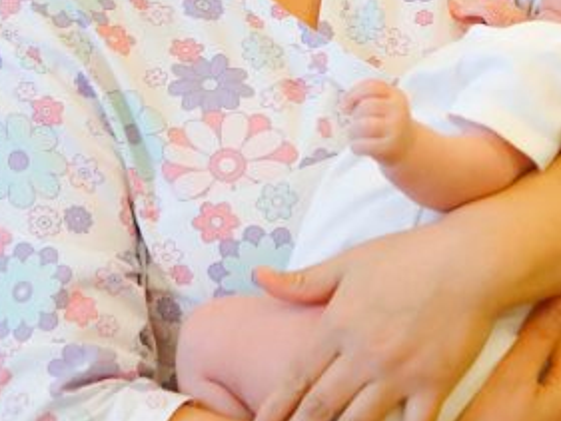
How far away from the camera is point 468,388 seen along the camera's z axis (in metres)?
1.08

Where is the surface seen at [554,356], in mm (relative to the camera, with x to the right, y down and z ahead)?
(162, 86, 1106)

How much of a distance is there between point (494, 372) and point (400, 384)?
0.24ft

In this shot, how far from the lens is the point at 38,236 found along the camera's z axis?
1.09 m

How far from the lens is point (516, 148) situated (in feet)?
3.62

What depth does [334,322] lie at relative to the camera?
105cm

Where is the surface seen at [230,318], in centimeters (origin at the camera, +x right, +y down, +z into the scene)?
(-3, 6, 110)

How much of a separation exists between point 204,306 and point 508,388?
0.62ft

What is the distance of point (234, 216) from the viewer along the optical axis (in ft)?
3.75

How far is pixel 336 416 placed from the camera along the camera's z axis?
41.4 inches

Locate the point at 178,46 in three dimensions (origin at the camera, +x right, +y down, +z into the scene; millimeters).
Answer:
(-64, -103, 1187)

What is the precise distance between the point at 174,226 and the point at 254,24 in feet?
0.50

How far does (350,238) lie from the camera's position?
111 centimetres

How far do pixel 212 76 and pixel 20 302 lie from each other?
0.20m

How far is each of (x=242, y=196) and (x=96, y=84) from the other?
0.36 feet

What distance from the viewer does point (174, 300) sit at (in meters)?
1.15

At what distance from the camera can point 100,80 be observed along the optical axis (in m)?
1.16

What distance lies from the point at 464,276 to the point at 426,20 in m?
0.24
